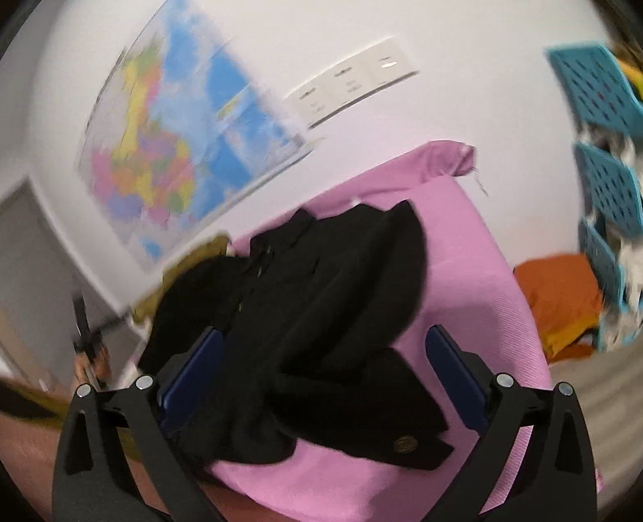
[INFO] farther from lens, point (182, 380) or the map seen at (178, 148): The map seen at (178, 148).
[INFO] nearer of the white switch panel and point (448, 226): Point (448, 226).
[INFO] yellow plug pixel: Not in the image.
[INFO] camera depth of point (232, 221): 67.0 cm.
